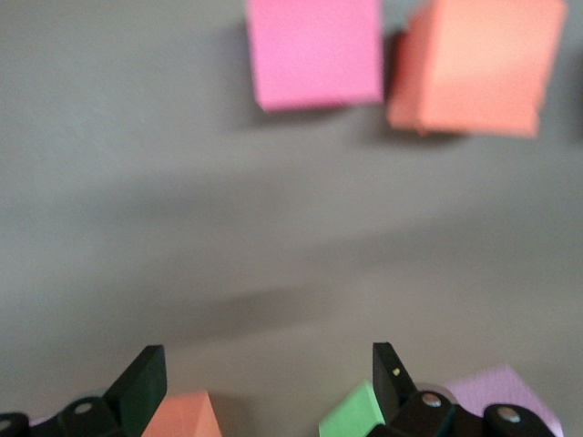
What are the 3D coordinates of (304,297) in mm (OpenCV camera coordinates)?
(8, 58, 265)

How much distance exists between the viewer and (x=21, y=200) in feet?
0.774

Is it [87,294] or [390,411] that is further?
[87,294]

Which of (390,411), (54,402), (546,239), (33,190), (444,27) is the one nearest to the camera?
(390,411)

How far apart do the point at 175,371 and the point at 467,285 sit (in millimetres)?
237

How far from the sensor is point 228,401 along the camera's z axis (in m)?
0.290

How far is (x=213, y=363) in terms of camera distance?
279 millimetres

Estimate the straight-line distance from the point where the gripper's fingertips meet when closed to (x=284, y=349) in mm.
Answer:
121

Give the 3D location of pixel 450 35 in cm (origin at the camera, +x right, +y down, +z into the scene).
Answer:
(7.4, -8.7, 16.5)

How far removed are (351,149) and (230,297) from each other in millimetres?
138

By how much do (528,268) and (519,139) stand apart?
3.82 inches

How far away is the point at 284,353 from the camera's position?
27.9 centimetres

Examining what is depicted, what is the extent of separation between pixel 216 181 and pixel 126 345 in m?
0.148

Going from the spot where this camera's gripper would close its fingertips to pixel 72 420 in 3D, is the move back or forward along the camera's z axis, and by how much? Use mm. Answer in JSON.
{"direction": "back", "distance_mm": 67}

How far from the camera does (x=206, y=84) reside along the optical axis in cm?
22.3

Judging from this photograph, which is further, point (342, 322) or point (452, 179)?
point (342, 322)

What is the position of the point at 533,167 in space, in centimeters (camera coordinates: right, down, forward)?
(16.6, -3.6, 24.1)

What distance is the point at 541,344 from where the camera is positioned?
28.1 cm

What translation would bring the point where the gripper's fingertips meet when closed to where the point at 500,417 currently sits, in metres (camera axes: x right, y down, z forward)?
(0.067, -0.006, -0.069)

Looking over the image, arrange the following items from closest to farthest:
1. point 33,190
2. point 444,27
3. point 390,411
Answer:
point 390,411
point 444,27
point 33,190

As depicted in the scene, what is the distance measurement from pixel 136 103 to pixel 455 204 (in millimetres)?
225

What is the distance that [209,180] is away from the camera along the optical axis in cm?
23.9

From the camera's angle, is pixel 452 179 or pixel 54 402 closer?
pixel 452 179

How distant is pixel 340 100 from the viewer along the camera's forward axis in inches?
6.89

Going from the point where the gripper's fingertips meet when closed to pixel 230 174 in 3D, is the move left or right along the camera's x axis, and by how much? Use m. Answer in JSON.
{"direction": "left", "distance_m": 0.032}

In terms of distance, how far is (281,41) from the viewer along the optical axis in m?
0.163

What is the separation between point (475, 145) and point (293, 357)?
0.677ft
